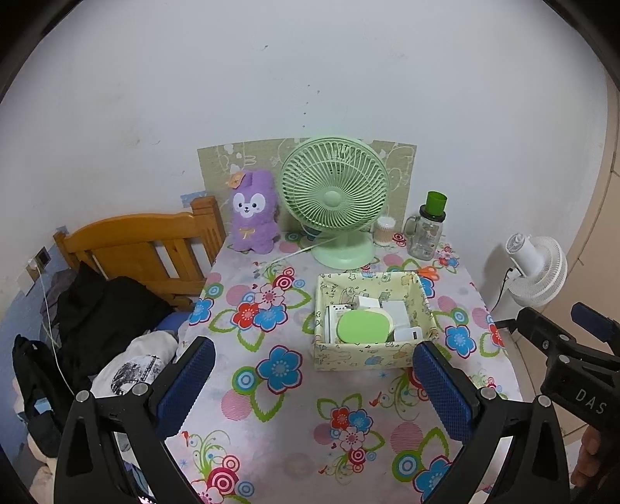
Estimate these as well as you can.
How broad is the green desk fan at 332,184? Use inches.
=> about 8.4 in
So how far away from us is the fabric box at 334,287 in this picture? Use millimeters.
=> about 464 mm
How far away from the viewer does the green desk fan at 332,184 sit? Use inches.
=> about 16.2 in
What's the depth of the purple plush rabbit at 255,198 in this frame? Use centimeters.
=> about 58.8 cm
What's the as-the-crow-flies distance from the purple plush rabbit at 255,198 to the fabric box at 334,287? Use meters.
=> about 0.318 m
